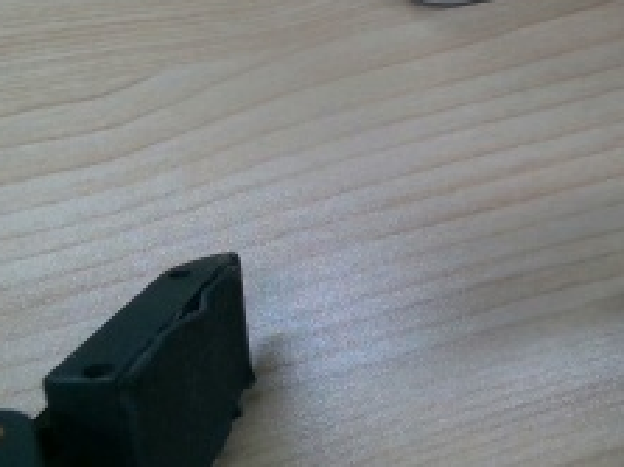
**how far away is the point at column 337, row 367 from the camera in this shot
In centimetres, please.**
That's 10.5 cm.

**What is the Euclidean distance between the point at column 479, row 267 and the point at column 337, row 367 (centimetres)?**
I'd say 3.2 cm.

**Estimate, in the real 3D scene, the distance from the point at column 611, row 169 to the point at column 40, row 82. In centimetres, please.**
12.7 cm

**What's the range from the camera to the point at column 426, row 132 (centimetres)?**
That's 12.7 cm.

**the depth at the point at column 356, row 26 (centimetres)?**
The camera is 14.6 cm from the point at column 356, row 26.

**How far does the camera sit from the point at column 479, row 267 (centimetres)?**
Depth: 11.0 cm.

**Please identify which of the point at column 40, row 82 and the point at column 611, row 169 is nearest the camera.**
Should be the point at column 611, row 169.

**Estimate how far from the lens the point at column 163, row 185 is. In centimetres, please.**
13.0 cm, roughly.

